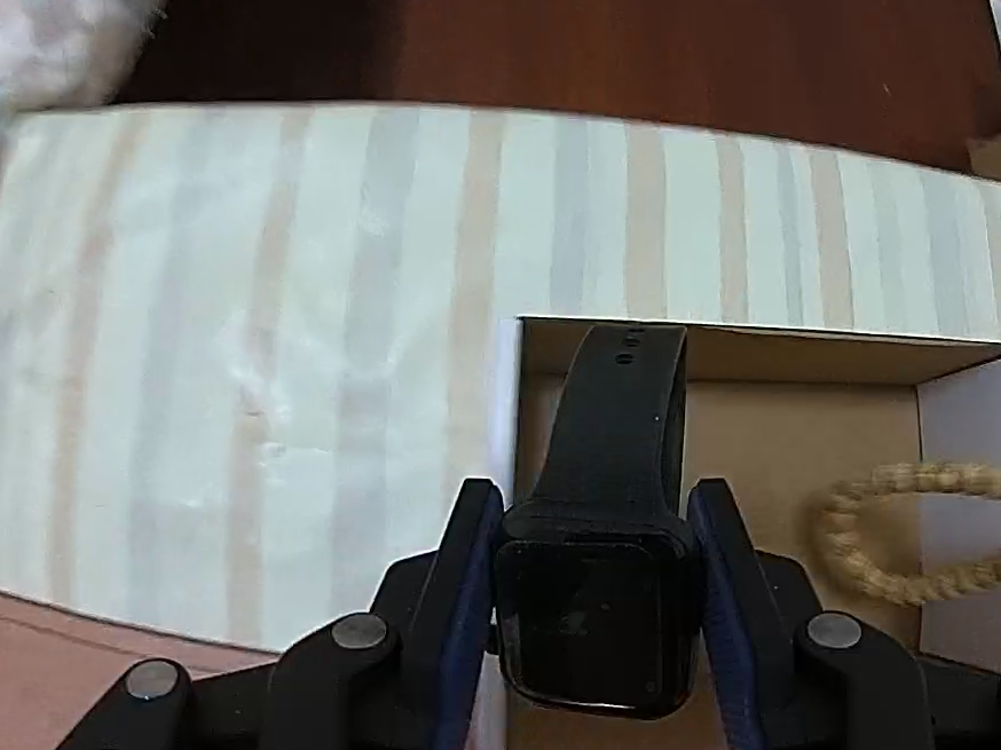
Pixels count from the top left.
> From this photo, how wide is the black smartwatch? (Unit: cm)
The real-world width of the black smartwatch is close to 2.8 centimetres.
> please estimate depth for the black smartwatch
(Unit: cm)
In this image, the depth of the black smartwatch is roughly 10.1 centimetres.
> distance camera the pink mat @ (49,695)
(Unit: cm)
From the viewpoint of this photo, the pink mat is 18.6 centimetres away.
